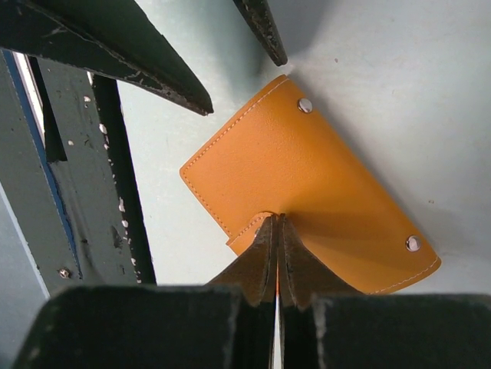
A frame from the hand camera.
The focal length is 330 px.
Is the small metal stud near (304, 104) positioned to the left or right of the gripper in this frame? I'm going with right.
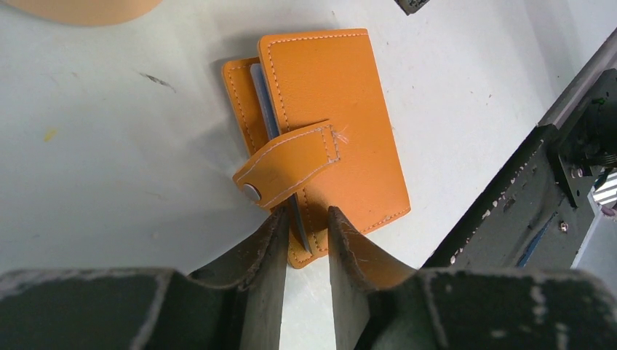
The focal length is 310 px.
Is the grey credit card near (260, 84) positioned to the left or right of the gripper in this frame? I'm going with left.
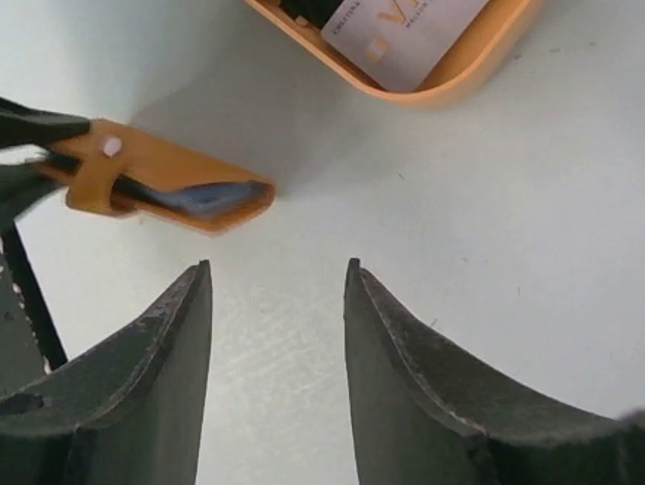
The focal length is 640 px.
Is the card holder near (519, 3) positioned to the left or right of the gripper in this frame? I'm going with right.
